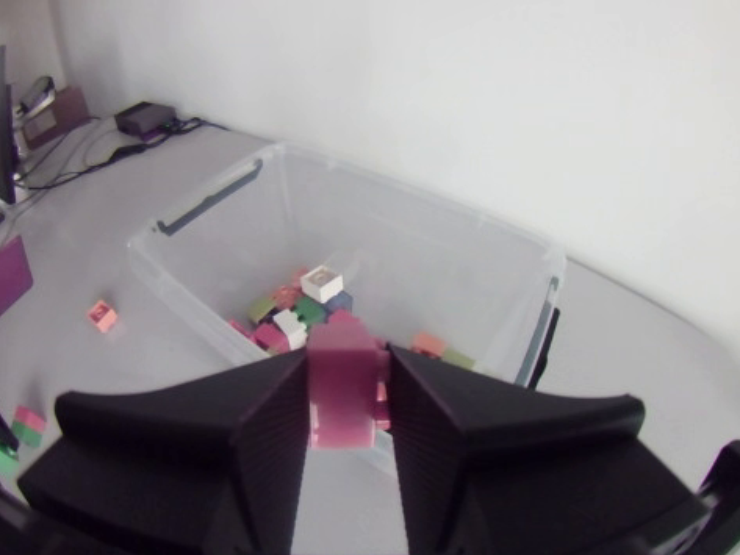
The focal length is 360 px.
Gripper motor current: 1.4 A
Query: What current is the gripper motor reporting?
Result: The gripper motor is reporting 1.4 A.
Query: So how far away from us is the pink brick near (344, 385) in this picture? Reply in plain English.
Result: The pink brick near (344, 385) sits 0.096 meters from the camera.
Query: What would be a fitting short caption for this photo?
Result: Gripper holding a block by a bin
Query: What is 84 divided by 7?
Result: 12
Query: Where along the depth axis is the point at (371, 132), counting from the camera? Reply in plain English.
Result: The depth at the point at (371, 132) is 0.566 meters.
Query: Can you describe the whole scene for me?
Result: A dark two-fingered gripper holds a pink block in front of a clear plastic bin with colorful toy bricks inside. A few more bricks lie outside the bin on the left. Some cables and a small dark box sit farther back, near a plain white wall.
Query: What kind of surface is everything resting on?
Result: Everything rests on a plain, light grey surface.
